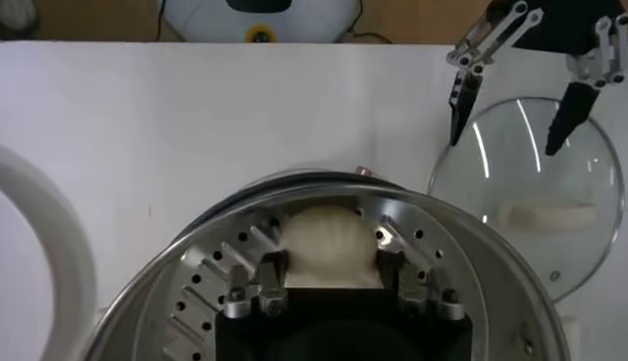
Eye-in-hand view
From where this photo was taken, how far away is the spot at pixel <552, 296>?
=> That's 44.1 cm.
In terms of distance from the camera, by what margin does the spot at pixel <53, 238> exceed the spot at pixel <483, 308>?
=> Estimated 7.9 cm.
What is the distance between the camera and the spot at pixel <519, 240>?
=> Roughly 42.8 cm.
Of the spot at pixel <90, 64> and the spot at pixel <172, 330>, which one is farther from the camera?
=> The spot at pixel <90, 64>.
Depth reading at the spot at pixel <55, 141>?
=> The spot at pixel <55, 141> sits about 33.8 cm away.
